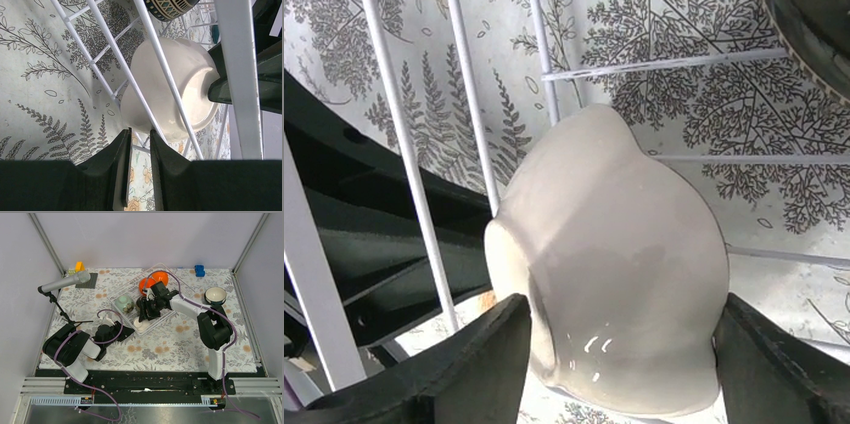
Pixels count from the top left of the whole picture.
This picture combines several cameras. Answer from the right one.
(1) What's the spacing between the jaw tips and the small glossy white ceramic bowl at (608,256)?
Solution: roughly 1.0 inches
